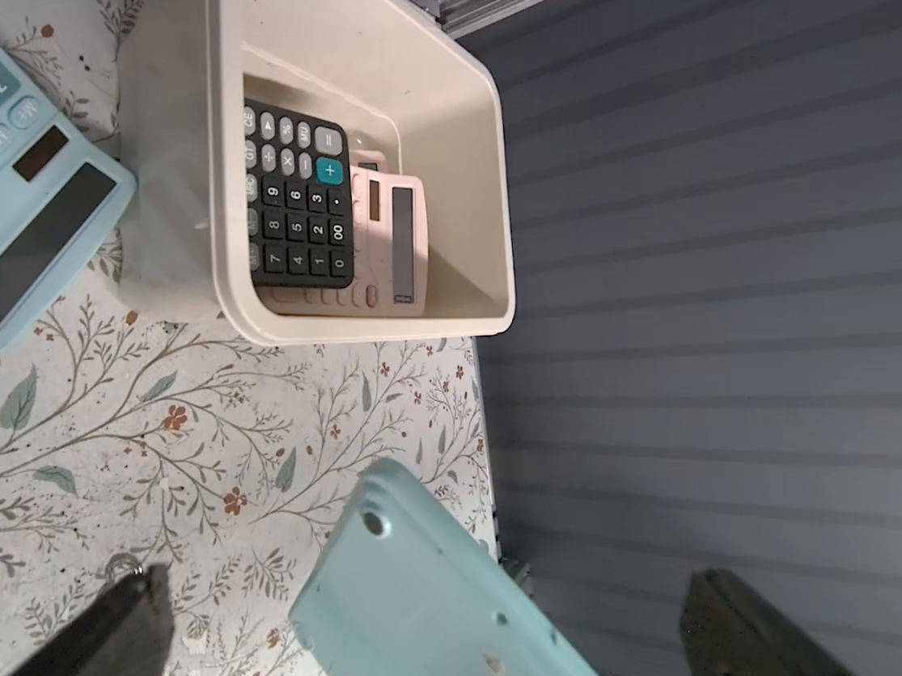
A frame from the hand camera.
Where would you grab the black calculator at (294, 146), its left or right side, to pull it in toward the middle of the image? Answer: Right.
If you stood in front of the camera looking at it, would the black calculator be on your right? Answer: Yes.
